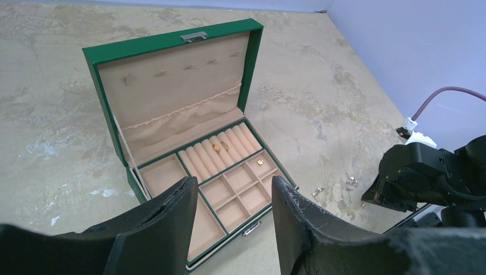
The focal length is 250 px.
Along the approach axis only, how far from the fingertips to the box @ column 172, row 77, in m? around 0.194 meters
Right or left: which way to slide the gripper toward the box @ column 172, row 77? left
